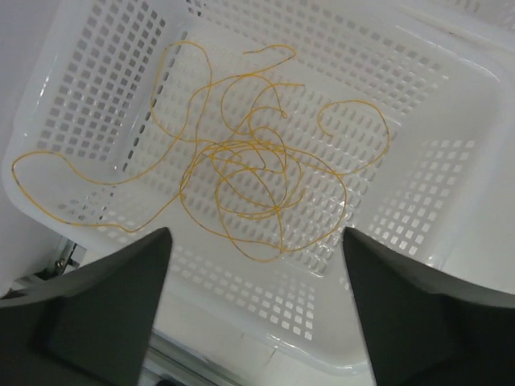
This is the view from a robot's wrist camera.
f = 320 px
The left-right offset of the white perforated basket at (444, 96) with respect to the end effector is 0.154 meters to the right.
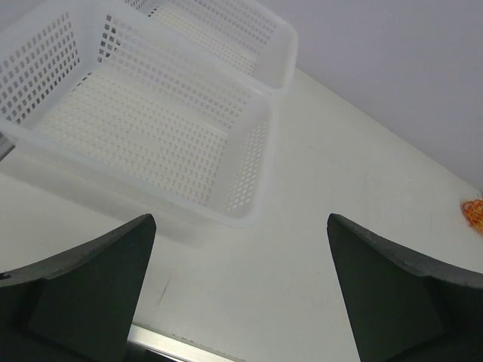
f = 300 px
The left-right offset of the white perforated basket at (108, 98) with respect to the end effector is 0.217 meters to the left.
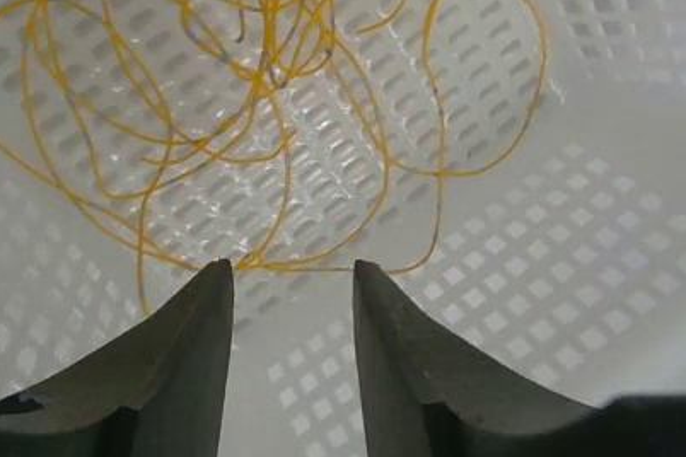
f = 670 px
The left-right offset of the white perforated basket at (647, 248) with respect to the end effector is 0.125 meters to the right.
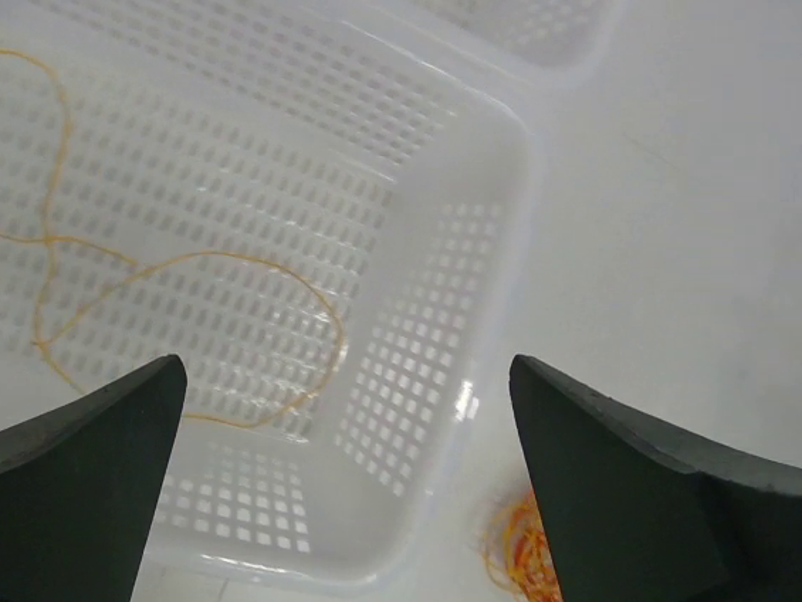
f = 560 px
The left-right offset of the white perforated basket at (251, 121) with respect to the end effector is 0.060 meters to the left.
